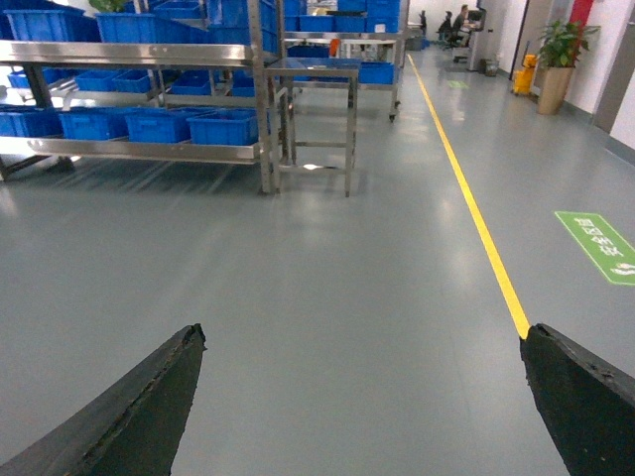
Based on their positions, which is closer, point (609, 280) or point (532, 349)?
point (532, 349)

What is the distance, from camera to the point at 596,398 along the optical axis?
76mm

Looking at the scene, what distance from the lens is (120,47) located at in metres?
2.136

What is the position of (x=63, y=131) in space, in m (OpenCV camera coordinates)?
(-1.648, -0.735, 2.517)

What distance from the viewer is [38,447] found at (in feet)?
0.200

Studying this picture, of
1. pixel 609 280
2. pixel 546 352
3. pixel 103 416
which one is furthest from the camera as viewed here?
pixel 609 280

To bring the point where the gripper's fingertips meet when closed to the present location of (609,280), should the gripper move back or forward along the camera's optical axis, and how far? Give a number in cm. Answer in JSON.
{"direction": "forward", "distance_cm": 175.4}

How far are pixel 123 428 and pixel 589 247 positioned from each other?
2.506 m

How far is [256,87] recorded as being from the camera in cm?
227.7

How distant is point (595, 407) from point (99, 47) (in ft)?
8.781

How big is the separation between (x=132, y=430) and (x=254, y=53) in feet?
7.921

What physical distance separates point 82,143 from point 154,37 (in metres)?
0.817

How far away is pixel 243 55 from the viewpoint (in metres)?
2.096

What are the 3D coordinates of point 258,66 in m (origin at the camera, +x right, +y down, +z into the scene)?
(-0.366, -1.006, 2.217)

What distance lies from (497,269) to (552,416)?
6.512 feet

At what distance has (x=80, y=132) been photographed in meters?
2.506

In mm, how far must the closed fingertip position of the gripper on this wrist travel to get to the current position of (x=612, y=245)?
2557

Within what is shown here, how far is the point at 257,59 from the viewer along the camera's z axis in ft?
7.251

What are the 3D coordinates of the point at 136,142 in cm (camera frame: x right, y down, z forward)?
(-116.7, -65.3, 247.3)

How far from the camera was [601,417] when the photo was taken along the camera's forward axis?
0.074m

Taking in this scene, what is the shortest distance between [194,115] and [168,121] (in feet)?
0.788

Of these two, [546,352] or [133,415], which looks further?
[546,352]

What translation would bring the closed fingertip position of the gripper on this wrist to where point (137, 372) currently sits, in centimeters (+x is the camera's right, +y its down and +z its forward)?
(-4.7, 0.3, -2.1)

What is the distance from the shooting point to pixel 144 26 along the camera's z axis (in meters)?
2.153

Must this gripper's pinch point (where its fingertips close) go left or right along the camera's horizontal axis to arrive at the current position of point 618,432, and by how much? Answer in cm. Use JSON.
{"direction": "right", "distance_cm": 4.3}

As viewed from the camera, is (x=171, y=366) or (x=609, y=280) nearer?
(x=171, y=366)

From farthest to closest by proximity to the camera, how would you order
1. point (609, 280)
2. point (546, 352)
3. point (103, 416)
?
point (609, 280), point (546, 352), point (103, 416)
